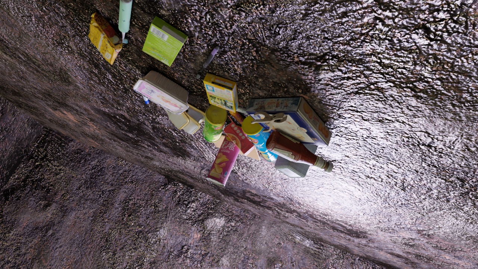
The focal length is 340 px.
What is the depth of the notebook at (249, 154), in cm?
140.2
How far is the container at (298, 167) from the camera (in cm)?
109.4
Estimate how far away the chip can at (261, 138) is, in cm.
111.9
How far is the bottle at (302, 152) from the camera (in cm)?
99.0
